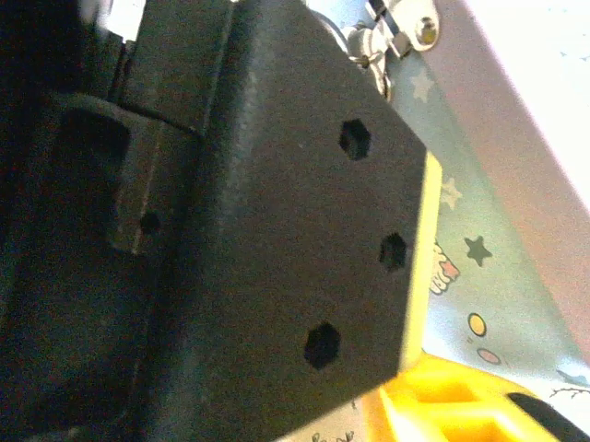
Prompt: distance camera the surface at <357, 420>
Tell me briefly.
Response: 4.1 inches from the camera.

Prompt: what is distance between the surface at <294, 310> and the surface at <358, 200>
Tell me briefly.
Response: Approximately 0.7 inches.

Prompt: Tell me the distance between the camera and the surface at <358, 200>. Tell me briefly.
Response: Somewhere near 1.9 inches.

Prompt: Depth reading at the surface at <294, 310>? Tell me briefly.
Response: Roughly 1.7 inches from the viewpoint.

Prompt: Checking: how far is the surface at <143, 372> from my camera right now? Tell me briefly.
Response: 1.5 inches, roughly.

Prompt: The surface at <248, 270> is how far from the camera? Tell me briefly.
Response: Somewhere near 1.5 inches.

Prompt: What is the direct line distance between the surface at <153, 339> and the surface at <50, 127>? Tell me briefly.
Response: About 0.9 inches, straight-line.

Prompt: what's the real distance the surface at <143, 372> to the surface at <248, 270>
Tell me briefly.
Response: The distance is about 0.6 inches.

